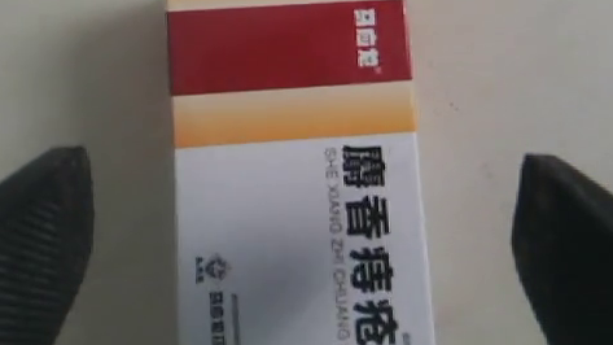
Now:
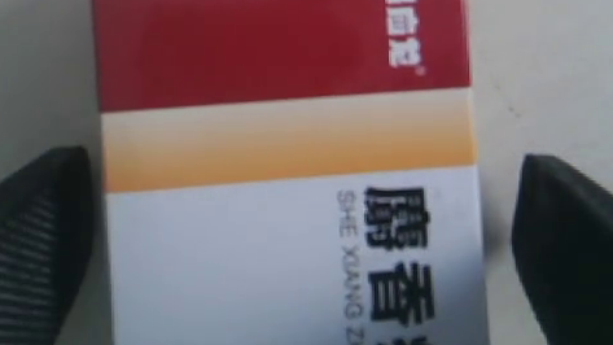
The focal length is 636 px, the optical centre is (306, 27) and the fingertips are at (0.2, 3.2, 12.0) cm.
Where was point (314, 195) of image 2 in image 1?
[310, 150]
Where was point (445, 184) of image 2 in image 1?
[394, 144]
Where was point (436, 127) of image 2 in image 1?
[388, 106]
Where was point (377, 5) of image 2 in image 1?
[350, 27]
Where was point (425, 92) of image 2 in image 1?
[381, 83]
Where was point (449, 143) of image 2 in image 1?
[397, 116]
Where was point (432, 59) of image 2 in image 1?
[385, 62]
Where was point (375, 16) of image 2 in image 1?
[348, 34]
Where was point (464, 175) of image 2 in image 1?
[407, 138]
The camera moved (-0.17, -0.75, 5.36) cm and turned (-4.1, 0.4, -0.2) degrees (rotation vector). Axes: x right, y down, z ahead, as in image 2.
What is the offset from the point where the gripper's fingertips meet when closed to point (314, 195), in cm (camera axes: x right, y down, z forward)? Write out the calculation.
In image 1: (310, 150)
Lens distortion: small
Without the rotation = (310, 150) rotated by (4.1, -0.4, 0.2) degrees = (305, 103)
Shift in y = 103 − 195 = -92 px
Pixels from centre = 103 − 27 = 76 px
Depth = (focal length × move down − pixels from centre × move ahead) / shift = (636 × (-0.75) − 76 × 5.36) / (-92) = (-477 − 407.36) / (-92) = -884.36 / (-92) = 9.6 cm
Right of the camera = (x − centre x) × depth / focal length = (314 − 306) × 9.6 / 636 = 0.1 cm
Down from the camera = (y − centre y) × depth / focal length = (195 − 27) × 9.6 / 636 = 2.5 cm
From the fingertips = (right, down, depth) − fingertips = (0.1, 2.5, 9.6) − (0.2, 3.2, 12.0) = (-0.1, -0.7, -2.4) cm
Between the fingers? maybe
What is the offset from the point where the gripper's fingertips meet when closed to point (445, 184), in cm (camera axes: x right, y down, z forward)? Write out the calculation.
In image 1: (394, 144)
Lens distortion: small
Without the rotation = (394, 144) rotated by (4.1, -0.4, 0.2) degrees = (388, 98)
Shift in y = 98 − 184 = -86 px
Pixels from centre = 98 − 27 = 71 px
Depth = (focal length × move down − pixels from centre × move ahead) / shift = (636 × (-0.75) − 71 × 5.36) / (-86) = (-477 − 380.56) / (-86) = -857.56 / (-86) = 10.0 cm
Right of the camera = (x − centre x) × depth / focal length = (445 − 306) × 10.0 / 636 = 2.2 cm
Down from the camera = (y − centre y) × depth / focal length = (184 − 27) × 10.0 / 636 = 2.5 cm
From the fingertips = (right, down, depth) − fingertips = (2.2, 2.5, 10.0) − (0.2, 3.2, 12.0) = (2.0, -0.7, -2.0) cm
Between the fingers? maybe
